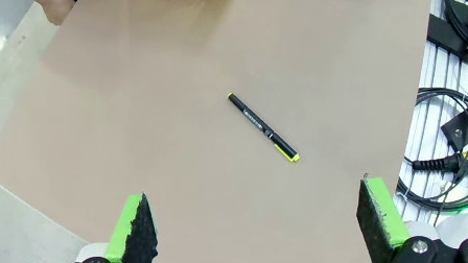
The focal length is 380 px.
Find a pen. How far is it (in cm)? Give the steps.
Location: (251, 116)
Edges: (230, 93), (296, 160)
Apparent size = √((296 − 230)² + (160 − 93)²) = 94 px
True size ≈ 13.2 cm
Depth = focal length × true size / apparent size = 380 × 13.2 / 94 = 53.4 cm
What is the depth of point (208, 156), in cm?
50.8
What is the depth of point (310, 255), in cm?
44.1
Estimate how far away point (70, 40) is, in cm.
60.9
